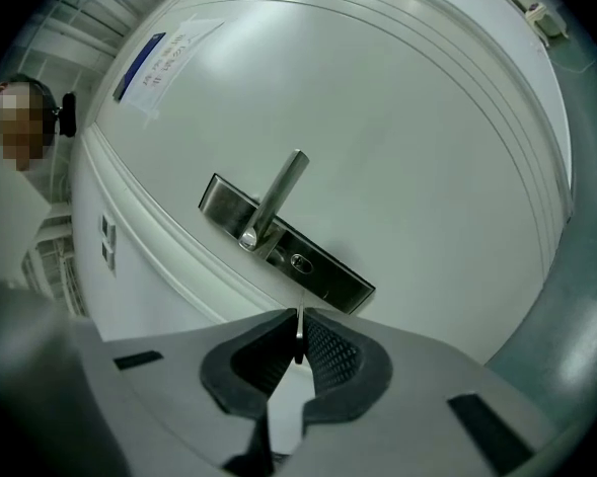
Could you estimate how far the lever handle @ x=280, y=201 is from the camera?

170 mm

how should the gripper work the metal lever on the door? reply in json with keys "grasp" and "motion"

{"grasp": "hold or hook the lever near its free end, away from the pivot", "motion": "turn it gently about its pivot and don't force it if it feels locked"}

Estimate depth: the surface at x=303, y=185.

217 mm

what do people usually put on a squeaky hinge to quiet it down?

a bit of oil or lubricant

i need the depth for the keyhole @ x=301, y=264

235 mm

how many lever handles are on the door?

there's one lever handle on the door.

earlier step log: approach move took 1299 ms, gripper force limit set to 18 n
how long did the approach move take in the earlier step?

the approach move took 1299 ms.

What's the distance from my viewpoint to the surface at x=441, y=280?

219 mm

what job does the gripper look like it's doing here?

unlocking or opening a door

